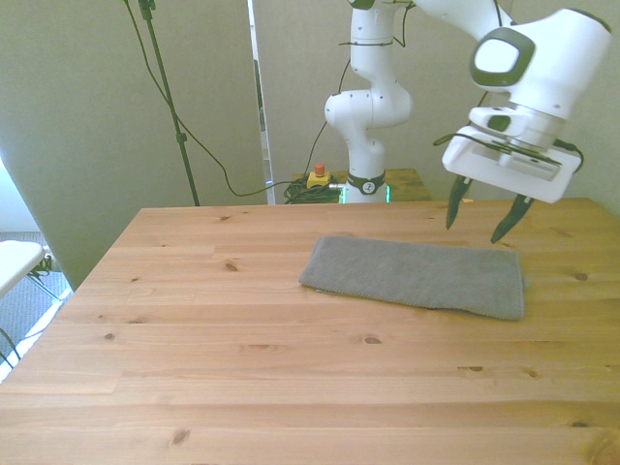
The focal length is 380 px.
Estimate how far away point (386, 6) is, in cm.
82.6
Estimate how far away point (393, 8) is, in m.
0.842
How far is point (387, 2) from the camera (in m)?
0.814
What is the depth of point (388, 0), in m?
0.810
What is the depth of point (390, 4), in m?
0.822
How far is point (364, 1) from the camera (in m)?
0.800
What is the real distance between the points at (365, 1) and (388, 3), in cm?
5.6
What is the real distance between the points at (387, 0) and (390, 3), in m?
0.013
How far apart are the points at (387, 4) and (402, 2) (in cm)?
3.7
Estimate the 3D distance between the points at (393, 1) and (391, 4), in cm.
0.8
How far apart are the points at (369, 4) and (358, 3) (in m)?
0.023
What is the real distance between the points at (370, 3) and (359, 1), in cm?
2.3
